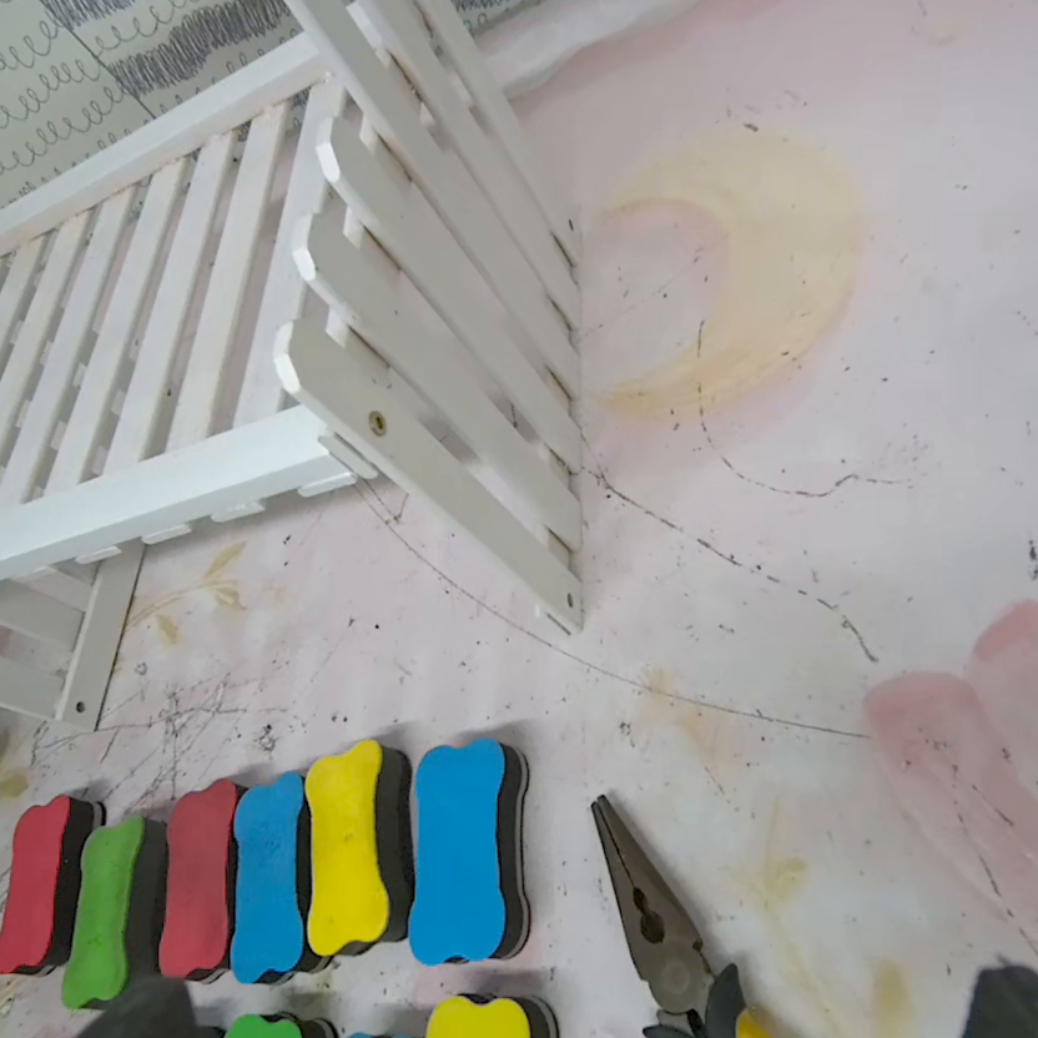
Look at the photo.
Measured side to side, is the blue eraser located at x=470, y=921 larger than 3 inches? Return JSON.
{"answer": false}

